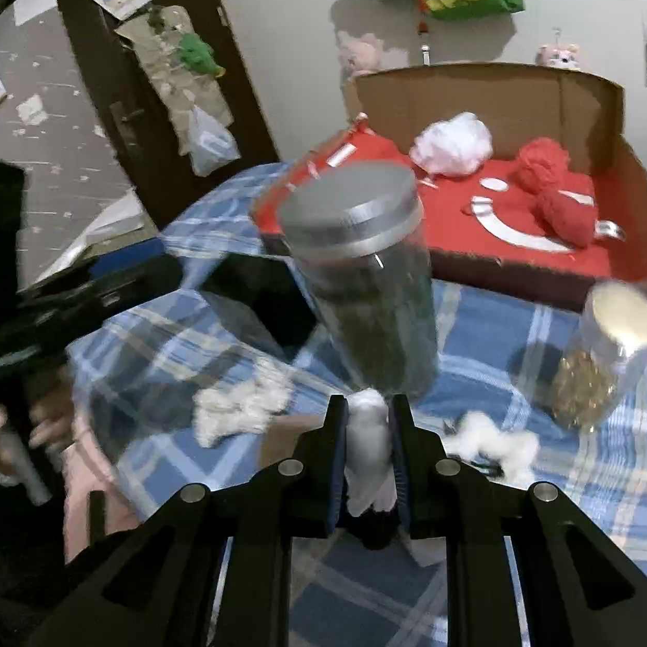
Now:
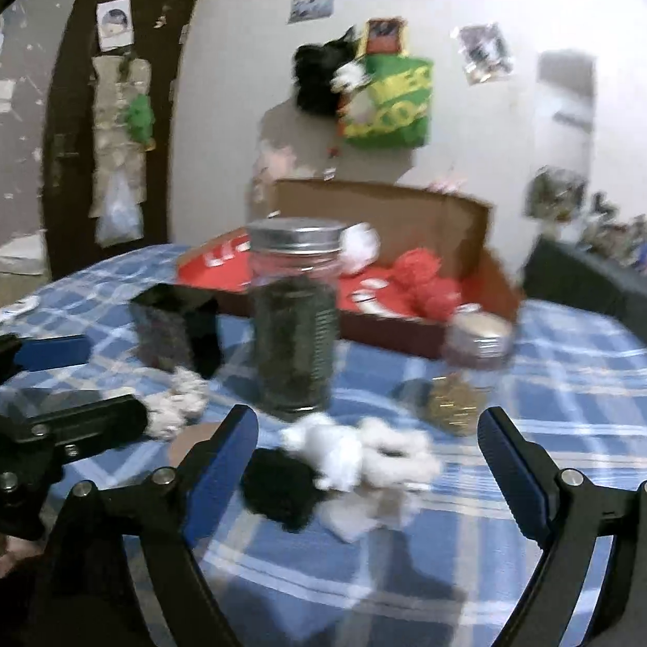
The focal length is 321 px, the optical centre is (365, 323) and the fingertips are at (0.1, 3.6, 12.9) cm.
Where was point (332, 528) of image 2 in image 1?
[409, 550]
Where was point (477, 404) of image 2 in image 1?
[602, 398]
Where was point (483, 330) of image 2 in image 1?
[617, 329]
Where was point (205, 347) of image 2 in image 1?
[289, 316]
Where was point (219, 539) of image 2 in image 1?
[300, 545]
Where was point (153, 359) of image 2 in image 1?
[241, 334]
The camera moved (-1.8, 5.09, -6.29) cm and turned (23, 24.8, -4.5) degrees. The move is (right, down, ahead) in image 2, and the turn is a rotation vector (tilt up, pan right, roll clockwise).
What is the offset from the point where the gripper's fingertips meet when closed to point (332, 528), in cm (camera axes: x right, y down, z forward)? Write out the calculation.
Match in image 1: (409, 550)
Lens distortion: too large to triangulate
Depth by eye ≈ 13.5 cm
Right of the camera ≈ -1.7 cm
Down from the camera ≈ 10.1 cm
From the fingertips = (right, down, depth) - fingertips = (-1.7, 10.1, 13.5) - (0.1, 3.6, 12.9) = (-1.8, 6.5, 0.6) cm
Is that point where the fingertips would close? no
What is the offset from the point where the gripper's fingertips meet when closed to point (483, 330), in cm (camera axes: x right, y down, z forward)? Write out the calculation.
Match in image 1: (617, 329)
Lens distortion: significant, but it mostly cancels in the depth
Corrected for the turn = (617, 329) rotated by (-23, -24.8, 4.5) degrees = (447, 466)
Disparity in y = 466 - 330 = 136 px
Pixels from centre = 466 - 323 = 143 px
Depth = (focal length · move down - pixels from centre · move ahead) / disparity = (321 · 5.09 - 143 · (-6.29)) / 136 = (1633.89 - (-899.47)) / 136 = 2533.36 / 136 = 18.6 cm
Right of the camera ≈ 7.2 cm
Down from the camera ≈ 0.4 cm
From the fingertips = (right, down, depth) - fingertips = (7.2, 0.4, 18.6) - (0.1, 3.6, 12.9) = (7.1, -3.2, 5.7) cm
Is that point where the fingertips would close? no
